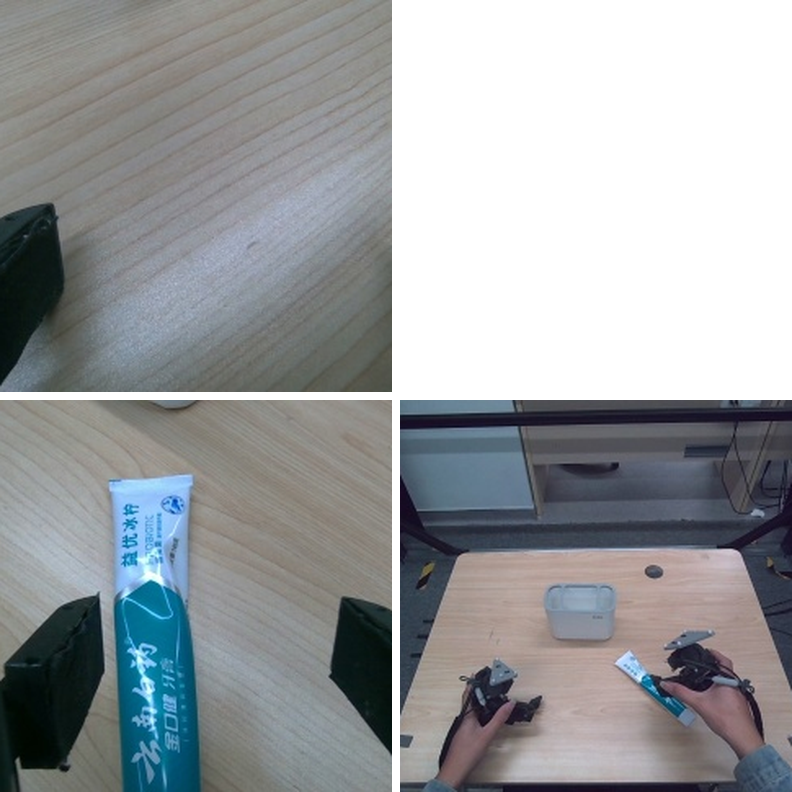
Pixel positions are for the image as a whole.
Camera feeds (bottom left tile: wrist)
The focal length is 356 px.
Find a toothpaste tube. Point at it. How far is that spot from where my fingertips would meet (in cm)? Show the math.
Where the fingertips would meet: pixel (215, 616), depth ≈ 11.2 cm
Toothpaste tube: pixel (157, 645), depth ≈ 15.4 cm
Ahead = object depth - fingertip depth = 15.4 - 11.2 = 4.2 cm
Right of the fingertips ≈ -2.2 cm
Down from the fingertips ≈ 1.5 cm
Distance = √(ahead² + right² + down²) = √(4.2² + (-2.2)² + 1.5²) = 5.0 cm
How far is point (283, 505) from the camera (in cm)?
20.6
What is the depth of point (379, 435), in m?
0.227
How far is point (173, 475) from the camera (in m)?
0.210
